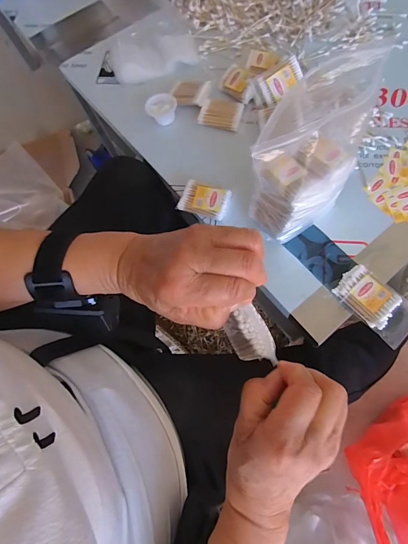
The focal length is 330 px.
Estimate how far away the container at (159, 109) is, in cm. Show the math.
Opposite edges: (163, 93), (163, 126)
Actual size ≈ 6.0 cm
Size in the image = 126 - 93 = 33 px
Depth = focal length * actual size / size in the image = 330 * 6.0 / 33 = 60.0 cm
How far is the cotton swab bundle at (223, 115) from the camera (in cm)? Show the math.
Opposite edges: (200, 108), (241, 118)
Actual size ≈ 7.4 cm
Size in the image = sqrt((241 - 200)^2 + (118 - 108)^2) = 42 px
Depth = focal length * actual size / size in the image = 330 * 7.4 / 42 = 58.1 cm
